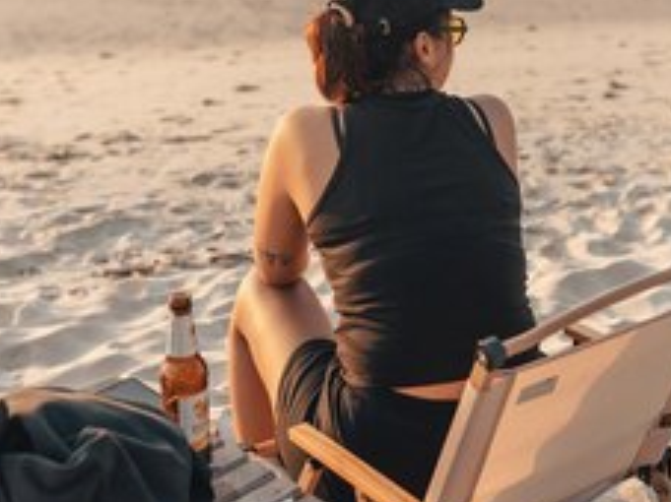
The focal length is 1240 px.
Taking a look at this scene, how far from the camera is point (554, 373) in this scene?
8.04ft

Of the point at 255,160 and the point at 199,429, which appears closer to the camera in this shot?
the point at 199,429

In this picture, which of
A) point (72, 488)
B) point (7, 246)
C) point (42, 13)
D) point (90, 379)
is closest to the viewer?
point (72, 488)

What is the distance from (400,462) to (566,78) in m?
7.17

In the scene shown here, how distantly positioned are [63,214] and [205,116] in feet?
7.21

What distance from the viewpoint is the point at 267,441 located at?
12.0 feet

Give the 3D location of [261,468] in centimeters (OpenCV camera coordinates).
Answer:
(-17, 51, 302)

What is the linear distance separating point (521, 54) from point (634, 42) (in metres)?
1.18

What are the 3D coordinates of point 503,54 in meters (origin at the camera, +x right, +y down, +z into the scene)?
(1.49, -1.74, 10.82)

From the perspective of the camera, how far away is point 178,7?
13.1 m

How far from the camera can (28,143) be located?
7.85 meters

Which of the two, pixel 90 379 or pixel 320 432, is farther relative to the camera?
pixel 90 379

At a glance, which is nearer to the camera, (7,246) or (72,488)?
(72,488)

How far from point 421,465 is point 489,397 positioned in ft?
2.25

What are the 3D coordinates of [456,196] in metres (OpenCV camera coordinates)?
(0.28, -0.13, 2.84)

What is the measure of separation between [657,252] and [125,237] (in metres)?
2.58

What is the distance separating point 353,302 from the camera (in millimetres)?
2955

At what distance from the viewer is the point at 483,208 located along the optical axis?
2864 mm

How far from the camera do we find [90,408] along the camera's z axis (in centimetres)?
254

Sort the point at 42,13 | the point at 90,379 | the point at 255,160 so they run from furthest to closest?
the point at 42,13 → the point at 255,160 → the point at 90,379

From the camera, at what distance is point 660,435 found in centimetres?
311

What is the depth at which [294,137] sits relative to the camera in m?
2.94

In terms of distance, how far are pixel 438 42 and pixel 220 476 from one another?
3.76 ft
